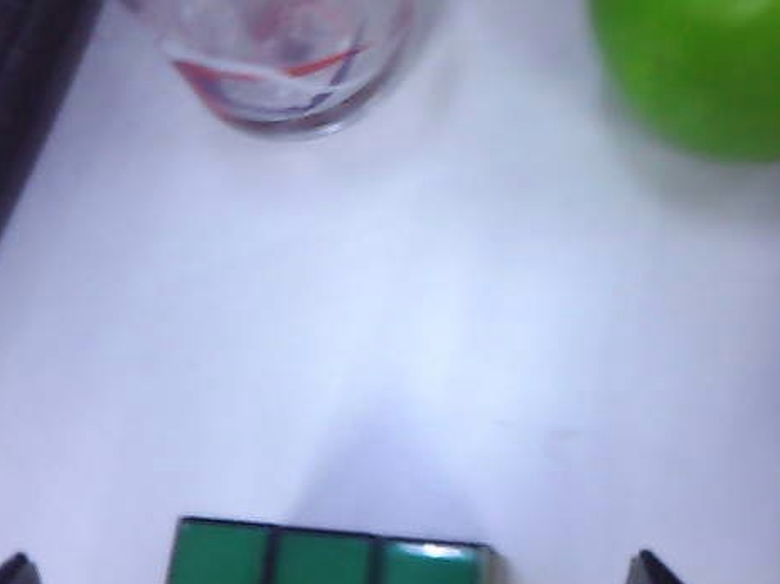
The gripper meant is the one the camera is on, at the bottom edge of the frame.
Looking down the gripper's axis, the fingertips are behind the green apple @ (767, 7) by 10.2cm.
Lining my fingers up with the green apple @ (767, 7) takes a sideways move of 8.1cm right.
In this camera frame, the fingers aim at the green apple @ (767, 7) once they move up.
